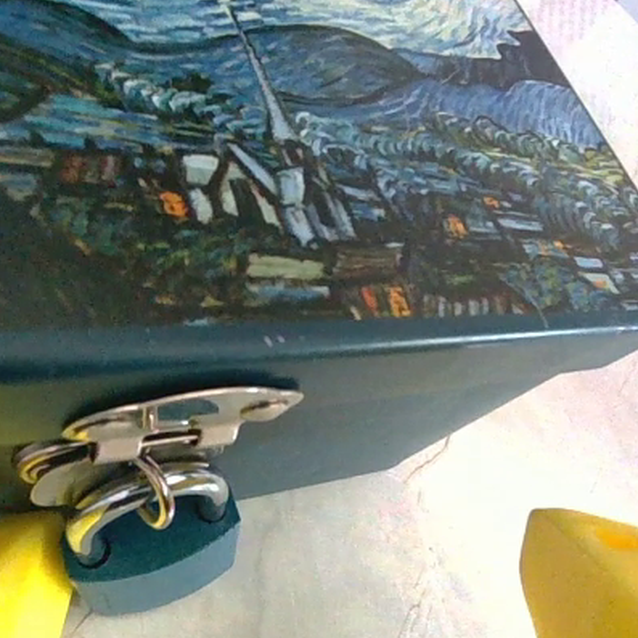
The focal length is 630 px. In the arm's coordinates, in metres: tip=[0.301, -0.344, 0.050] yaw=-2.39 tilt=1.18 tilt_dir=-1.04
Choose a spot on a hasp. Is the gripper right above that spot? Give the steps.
Hasp: at (172, 420)
Spot straight below the gripper: (216, 590)
Error right in the image ~ -0.030 m
Error up in the image ~ 0.000 m
Image right, in the arm's axes = (cos(yaw), sin(yaw)) = (cos(-2.39), sin(-2.39)) = (-0.731, -0.683)
Image up, in the arm's axes = (-sin(yaw), cos(yaw)) = (0.683, -0.731)
Move = error right * image right + error up * image up = -0.030 * (-0.731, -0.683) + 0.000 * (0.683, -0.731) = (0.022, 0.020) m
Goal = tip + move = (0.301, -0.344) + (0.022, 0.020) = (0.323, -0.324) m
Length of the move = sqrt(0.022**2 + 0.020**2) = 0.030 m
Lined up (within 0.02 m)? 0.030 >= 0.02, so no
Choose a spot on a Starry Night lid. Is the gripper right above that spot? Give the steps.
Starry Night lid: at (220, 127)
Spot straight below the gripper: (216, 590)
Error right in the image ~ -0.034 m
Error up in the image ~ 0.025 m
Image right, in the arm's axes = (cos(yaw), sin(yaw)) = (cos(-2.39), sin(-2.39)) = (-0.731, -0.683)
Image up, in the arm's axes = (-sin(yaw), cos(yaw)) = (0.683, -0.731)
Move = error right * image right + error up * image up = -0.034 * (-0.731, -0.683) + 0.025 * (0.683, -0.731) = (0.042, 0.005) m
Goal = tip + move = (0.301, -0.344) + (0.042, 0.005) = (0.343, -0.339) m
Length of the move = sqrt(0.042**2 + 0.005**2) = 0.042 m
Lined up (within 0.02 m)? 0.042 >= 0.02, so no
